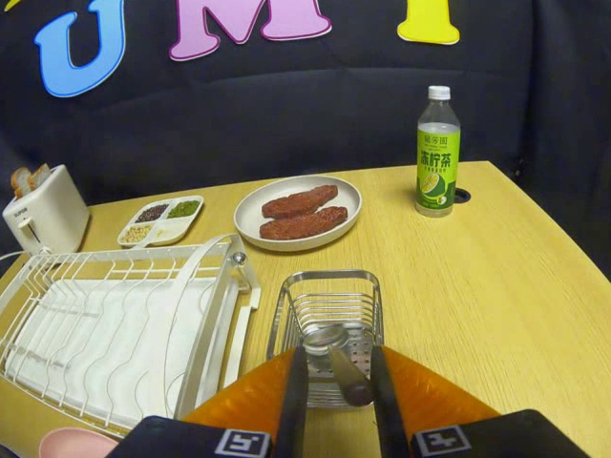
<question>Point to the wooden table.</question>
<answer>x=524, y=320</answer>
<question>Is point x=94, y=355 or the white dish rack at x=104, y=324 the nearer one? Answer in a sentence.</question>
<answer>Point x=94, y=355 is in front.</answer>
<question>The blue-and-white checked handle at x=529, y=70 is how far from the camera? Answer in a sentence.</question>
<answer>This image doesn't seem to have a blue-and-white checked handle in it.</answer>
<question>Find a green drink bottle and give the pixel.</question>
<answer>x=437, y=153</answer>
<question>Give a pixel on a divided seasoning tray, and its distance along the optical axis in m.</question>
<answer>x=161, y=221, 0.546 m</answer>
